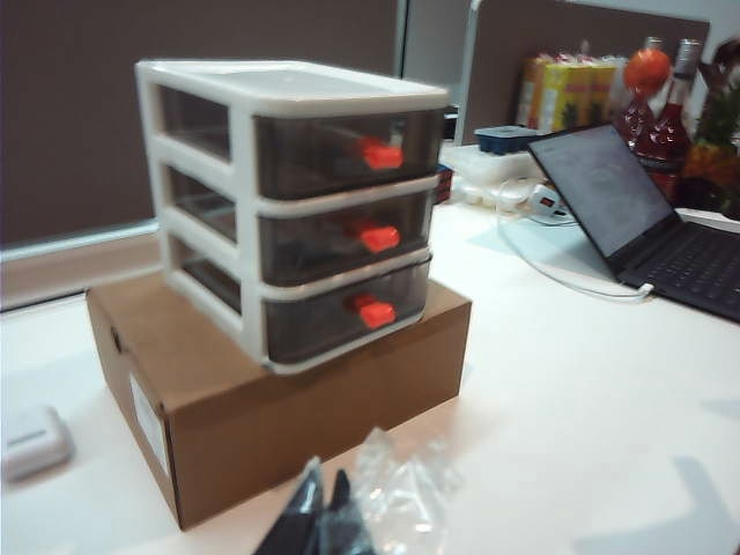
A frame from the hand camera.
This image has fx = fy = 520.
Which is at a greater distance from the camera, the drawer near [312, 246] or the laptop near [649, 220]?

the laptop

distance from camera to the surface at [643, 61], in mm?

873 mm

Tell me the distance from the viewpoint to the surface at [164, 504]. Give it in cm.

32.7 cm

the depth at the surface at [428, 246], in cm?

34.8 cm

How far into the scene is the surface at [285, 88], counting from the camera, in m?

0.260 m

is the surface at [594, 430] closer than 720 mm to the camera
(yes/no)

yes

